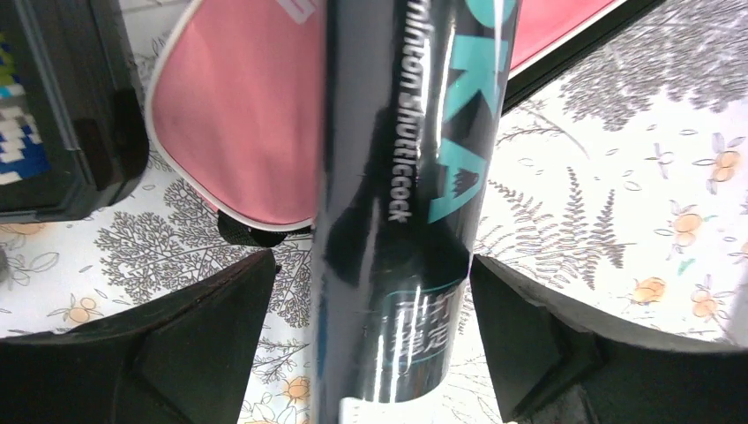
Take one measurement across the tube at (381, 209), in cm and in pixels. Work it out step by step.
Physical size: about 5.5 cm
Edges: (318, 206), (478, 215)
Size in the image = sqrt((478 - 318)^2 + (215 - 206)^2) = 160 px
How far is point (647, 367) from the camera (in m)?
0.053
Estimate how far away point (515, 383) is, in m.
0.103
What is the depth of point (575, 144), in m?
0.190
